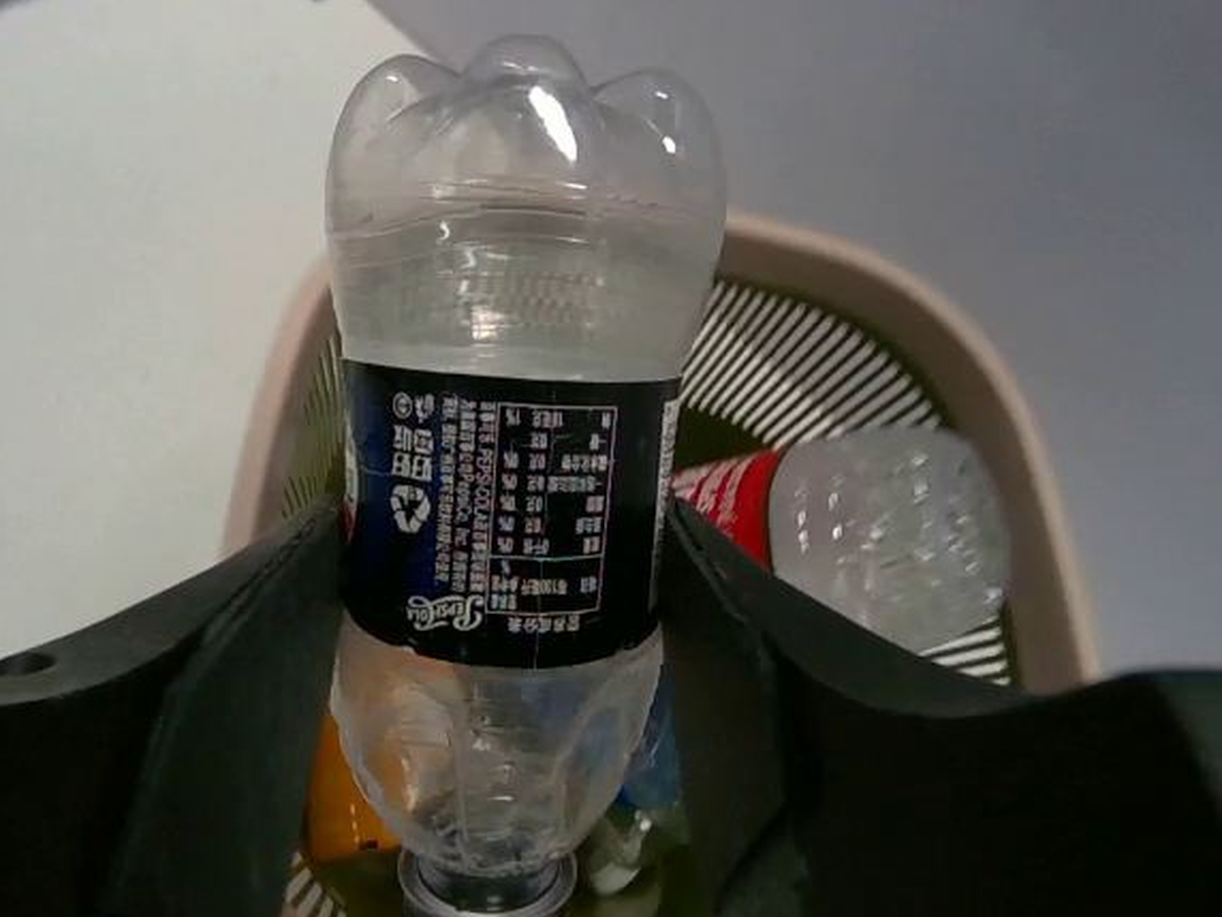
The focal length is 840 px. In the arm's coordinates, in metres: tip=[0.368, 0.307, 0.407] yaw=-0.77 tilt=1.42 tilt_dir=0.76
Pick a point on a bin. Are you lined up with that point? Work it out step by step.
Bin: at (825, 343)
Spot straight below the gripper: (503, 514)
Offset right in the picture ≈ 0.143 m
Offset up in the picture ≈ 0.129 m
Picture right, in the arm's axes = (cos(yaw), sin(yaw)) = (cos(-0.77), sin(-0.77)) = (0.718, -0.696)
Picture up, in the arm's axes = (-sin(yaw), cos(yaw)) = (0.696, 0.718)
Move = offset right × picture right + offset up × picture up = 0.143 × (0.718, -0.696) + 0.129 × (0.696, 0.718) = (0.192, -0.007) m
Goal = tip + move = (0.368, 0.307) + (0.192, -0.007) = (0.560, 0.300) m
Length of the move = √(0.192² + (-0.007)²) = 0.192 m
Lined up (within 0.02 m)? 0.192 ≥ 0.02, so no
